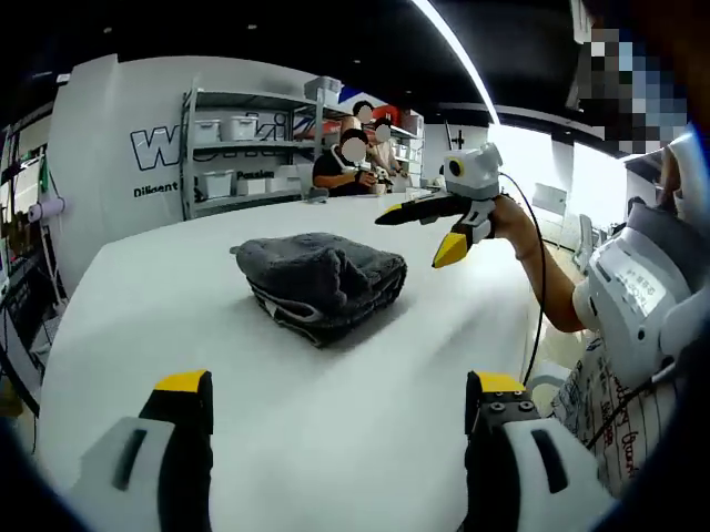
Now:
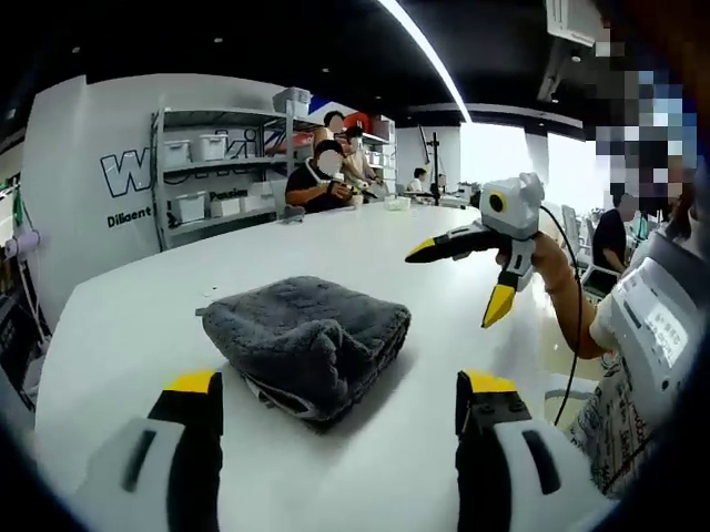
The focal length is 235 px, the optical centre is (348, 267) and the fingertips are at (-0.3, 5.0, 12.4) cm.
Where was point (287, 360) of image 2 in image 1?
[305, 269]
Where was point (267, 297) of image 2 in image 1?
[292, 243]
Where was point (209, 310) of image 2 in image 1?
[243, 246]
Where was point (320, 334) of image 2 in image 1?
[329, 250]
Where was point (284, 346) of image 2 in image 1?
[302, 259]
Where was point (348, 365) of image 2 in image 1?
[350, 284]
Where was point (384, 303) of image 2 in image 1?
[384, 252]
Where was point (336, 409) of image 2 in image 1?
[337, 320]
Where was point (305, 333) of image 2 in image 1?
[320, 249]
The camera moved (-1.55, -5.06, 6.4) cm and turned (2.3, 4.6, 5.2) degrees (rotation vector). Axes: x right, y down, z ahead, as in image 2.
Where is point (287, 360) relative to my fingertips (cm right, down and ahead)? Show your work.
Match in image 1: (305, 269)
Lens distortion: too large to triangulate
Estimated depth ≈ 15.4 cm
Right of the camera ≈ -4.3 cm
Down from the camera ≈ 6.7 cm
Offset = (right, down, depth) - fingertips = (-4.3, 6.7, 15.4) - (-0.3, 5.0, 12.4) = (-4.0, 1.7, 3.0) cm
If I closed now, would that point be between the fingertips? no
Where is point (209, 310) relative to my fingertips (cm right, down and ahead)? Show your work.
Match in image 1: (243, 246)
Lens distortion: too large to triangulate
Estimated depth ≈ 21.2 cm
Right of the camera ≈ -14.7 cm
Down from the camera ≈ 4.6 cm
Offset = (right, down, depth) - fingertips = (-14.7, 4.6, 21.2) - (-0.3, 5.0, 12.4) = (-14.4, -0.4, 8.8) cm
If I closed now, would that point be between the fingertips? no
